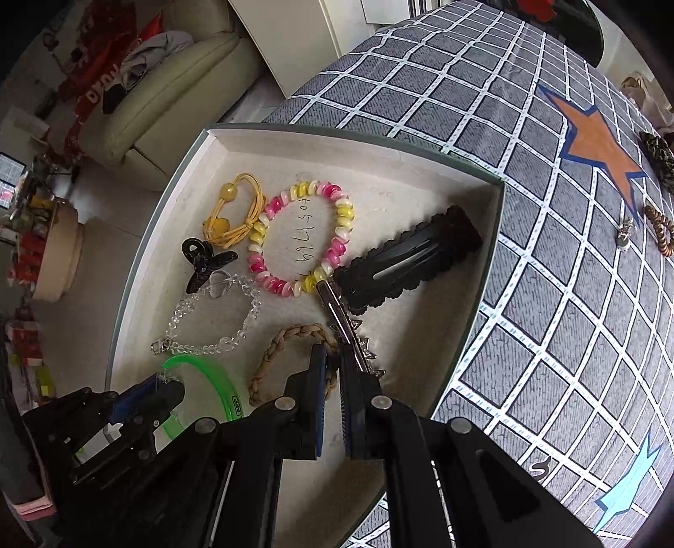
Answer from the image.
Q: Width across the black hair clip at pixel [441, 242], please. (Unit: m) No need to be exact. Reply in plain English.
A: My estimate is 0.03 meters.
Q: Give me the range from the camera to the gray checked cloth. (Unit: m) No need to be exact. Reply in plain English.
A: Maybe 0.16 meters.
